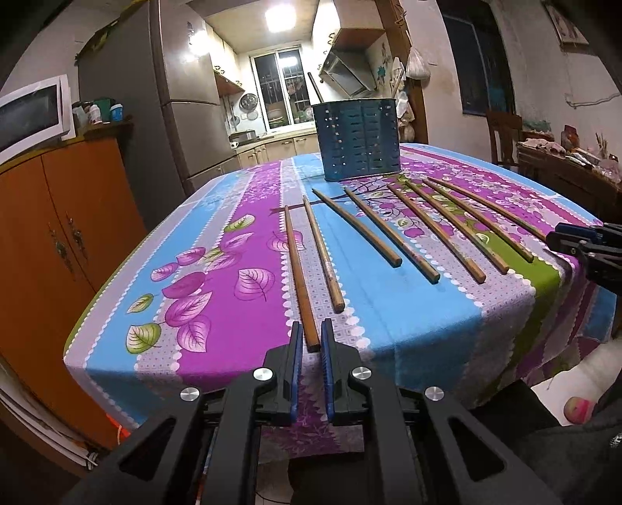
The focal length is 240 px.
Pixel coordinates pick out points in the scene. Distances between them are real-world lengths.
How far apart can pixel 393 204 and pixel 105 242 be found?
2.946 ft

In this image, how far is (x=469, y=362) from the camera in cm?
12.7

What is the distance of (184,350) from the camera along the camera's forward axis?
13.9cm

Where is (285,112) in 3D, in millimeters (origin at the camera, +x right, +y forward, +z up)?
(-390, 3185, 2370)

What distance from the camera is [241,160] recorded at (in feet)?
6.018

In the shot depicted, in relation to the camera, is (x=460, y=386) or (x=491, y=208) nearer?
(x=460, y=386)

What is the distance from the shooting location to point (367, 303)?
0.149 m

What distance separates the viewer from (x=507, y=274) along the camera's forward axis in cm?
13.8

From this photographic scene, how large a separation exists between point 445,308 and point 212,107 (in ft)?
4.617

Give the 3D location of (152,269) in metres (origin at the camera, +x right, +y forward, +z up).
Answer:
(-0.197, 0.254, -0.006)

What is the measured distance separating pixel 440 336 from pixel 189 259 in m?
0.258

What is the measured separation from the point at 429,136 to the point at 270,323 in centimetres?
177.0

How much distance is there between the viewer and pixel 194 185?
884 mm

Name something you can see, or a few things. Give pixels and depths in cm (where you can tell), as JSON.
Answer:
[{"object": "blue perforated utensil holder", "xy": [359, 140], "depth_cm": 36.1}, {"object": "grey fridge", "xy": [167, 116], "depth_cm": 70.9}, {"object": "orange wooden cabinet", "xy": [58, 232]}, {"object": "flowered tablecloth", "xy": [388, 310], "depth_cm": 14.0}]

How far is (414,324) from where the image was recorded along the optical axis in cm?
12.7

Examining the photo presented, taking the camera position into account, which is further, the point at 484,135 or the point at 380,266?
the point at 484,135

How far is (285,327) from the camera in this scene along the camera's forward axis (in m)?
0.145

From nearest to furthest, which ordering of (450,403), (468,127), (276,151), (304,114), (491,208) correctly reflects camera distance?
(450,403)
(491,208)
(468,127)
(276,151)
(304,114)
